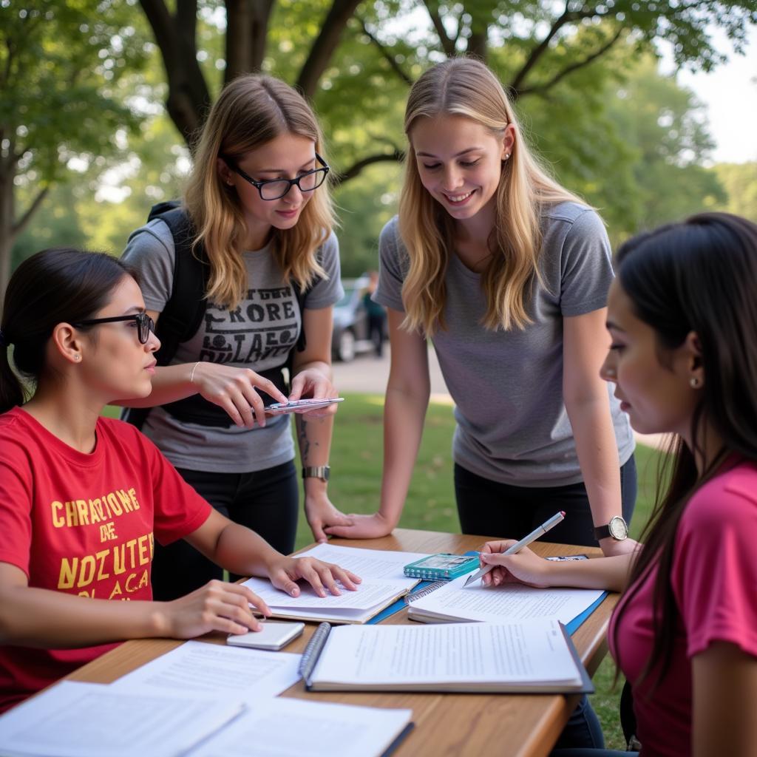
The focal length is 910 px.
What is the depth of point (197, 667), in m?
1.72
